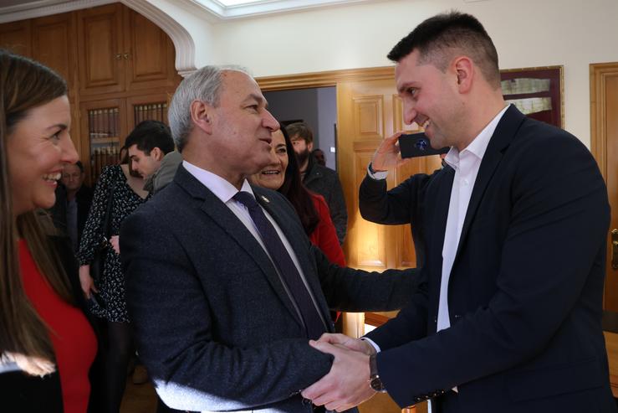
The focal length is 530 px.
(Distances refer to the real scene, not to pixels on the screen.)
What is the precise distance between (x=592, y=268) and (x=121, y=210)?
89.5 inches

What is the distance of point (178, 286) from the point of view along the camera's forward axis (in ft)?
3.79

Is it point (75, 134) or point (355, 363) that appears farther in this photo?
point (75, 134)

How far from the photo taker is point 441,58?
1261 mm

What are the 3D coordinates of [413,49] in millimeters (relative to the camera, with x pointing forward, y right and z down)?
(1313, 260, -389)

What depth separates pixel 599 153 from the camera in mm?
3795

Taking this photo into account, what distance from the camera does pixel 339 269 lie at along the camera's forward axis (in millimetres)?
1754

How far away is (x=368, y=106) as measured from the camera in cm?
430

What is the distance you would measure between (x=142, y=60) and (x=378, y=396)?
11.2 feet

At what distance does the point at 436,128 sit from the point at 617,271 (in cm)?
321

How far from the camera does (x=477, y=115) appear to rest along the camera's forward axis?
4.05 feet

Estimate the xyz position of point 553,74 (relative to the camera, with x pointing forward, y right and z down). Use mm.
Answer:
(3789, 1754, -943)

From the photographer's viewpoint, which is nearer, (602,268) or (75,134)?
(602,268)

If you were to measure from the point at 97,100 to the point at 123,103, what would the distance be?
0.29 meters

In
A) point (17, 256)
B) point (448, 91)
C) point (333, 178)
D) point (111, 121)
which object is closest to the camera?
point (17, 256)

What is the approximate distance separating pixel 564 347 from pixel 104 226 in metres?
2.32

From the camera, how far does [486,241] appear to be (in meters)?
1.10

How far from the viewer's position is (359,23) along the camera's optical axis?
4184mm

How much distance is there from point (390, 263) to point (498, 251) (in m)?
3.23

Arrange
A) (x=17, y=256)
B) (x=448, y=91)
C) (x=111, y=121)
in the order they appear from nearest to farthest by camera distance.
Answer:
(x=17, y=256)
(x=448, y=91)
(x=111, y=121)

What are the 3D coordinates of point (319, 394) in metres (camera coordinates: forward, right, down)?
(1.23, 0.03, 0.44)

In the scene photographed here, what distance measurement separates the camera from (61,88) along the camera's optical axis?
109 centimetres
